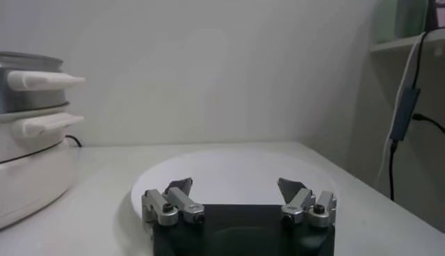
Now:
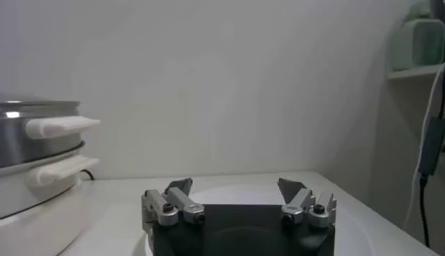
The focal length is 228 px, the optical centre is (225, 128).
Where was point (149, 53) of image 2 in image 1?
[134, 19]
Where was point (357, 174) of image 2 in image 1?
[337, 144]
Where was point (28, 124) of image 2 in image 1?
[10, 75]
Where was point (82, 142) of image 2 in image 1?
[66, 102]
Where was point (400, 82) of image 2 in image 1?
[381, 55]
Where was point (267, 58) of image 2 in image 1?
[254, 27]
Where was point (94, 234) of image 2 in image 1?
[82, 190]
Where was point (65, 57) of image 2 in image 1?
[45, 19]
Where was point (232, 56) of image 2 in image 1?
[219, 23]
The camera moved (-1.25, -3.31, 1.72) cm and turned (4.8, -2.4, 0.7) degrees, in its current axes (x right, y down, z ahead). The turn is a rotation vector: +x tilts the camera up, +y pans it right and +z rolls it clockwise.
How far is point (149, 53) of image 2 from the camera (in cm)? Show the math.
Match in image 1: (134, 19)
Lens distortion: small
Without the rotation = (134, 19) rotated by (-4.8, 2.4, -0.7) degrees = (147, 44)
Shift in y = 44 - 53 = -9 px, too small to triangulate
Depth by eye ≈ 61.5 cm
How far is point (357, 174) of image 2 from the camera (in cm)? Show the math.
Match in image 1: (337, 144)
Lens distortion: small
Without the rotation = (337, 144) rotated by (-4.8, 2.4, -0.7) degrees = (351, 162)
Shift in y = 162 - 174 = -12 px
Pixels from centre = 162 - 128 = 34 px
Depth = (focal length * move down - pixels from centre * move ahead) / shift = (228 * (-3.31) - 34 * 1.72) / (-12) = (-754.68 - 58.48) / (-12) = -813.16 / (-12) = 67.8 cm
